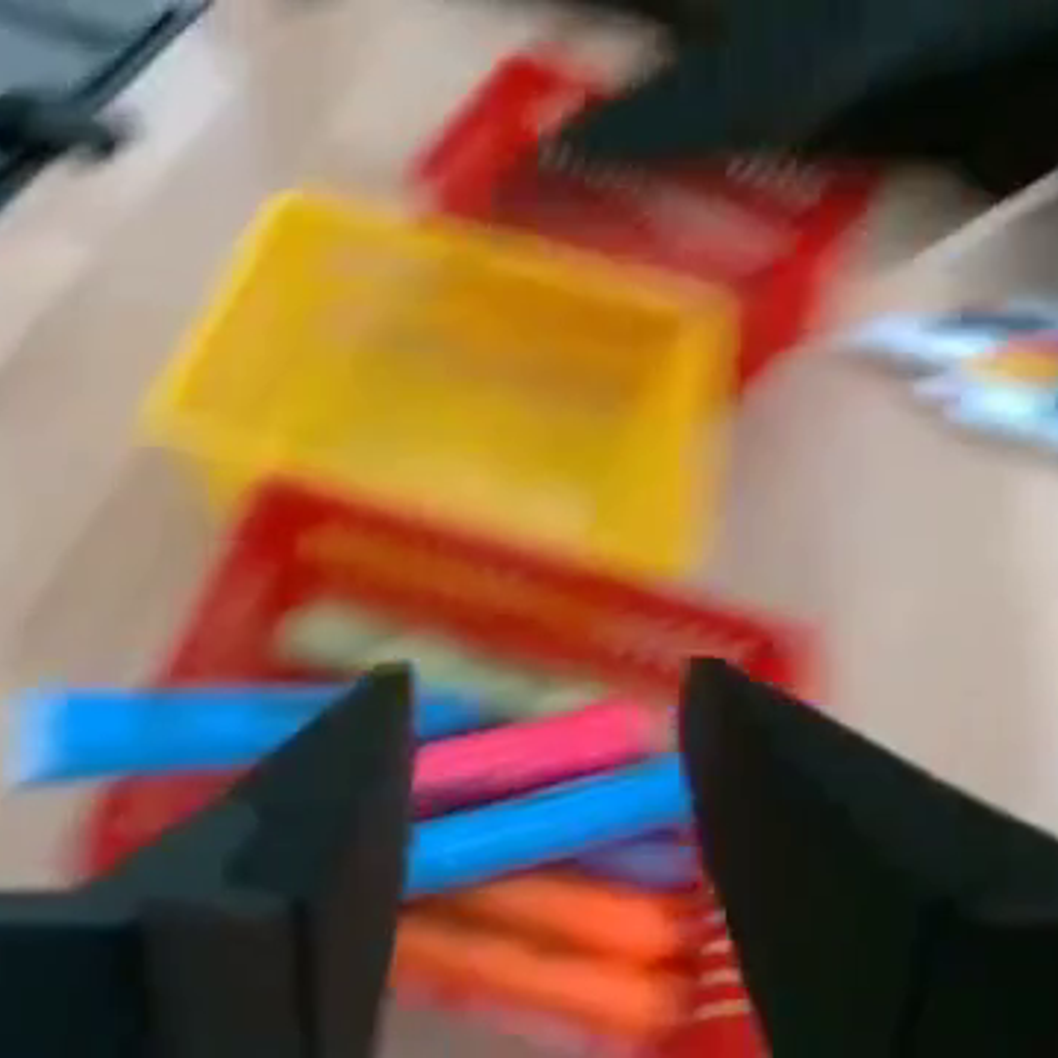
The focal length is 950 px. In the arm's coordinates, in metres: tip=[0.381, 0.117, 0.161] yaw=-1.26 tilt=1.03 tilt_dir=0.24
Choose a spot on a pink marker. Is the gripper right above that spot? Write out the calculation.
Pink marker: at (486, 765)
Spot straight below the gripper: (432, 963)
Offset right in the image ≈ 0.007 m
Offset up in the image ≈ 0.031 m
Image right, in the arm's axes = (cos(yaw), sin(yaw)) = (cos(-1.26), sin(-1.26)) = (0.306, -0.952)
Image up, in the arm's axes = (-sin(yaw), cos(yaw)) = (0.952, 0.306)
Move = offset right × image right + offset up × image up = 0.007 × (0.306, -0.952) + 0.031 × (0.952, 0.306) = (0.032, 0.003) m
New position = tip + move = (0.381, 0.117) + (0.032, 0.003) = (0.413, 0.120) m
Length of the move = √(0.032² + 0.003²) = 0.032 m
Lined up (within 0.02 m)? 0.032 ≥ 0.02, so no
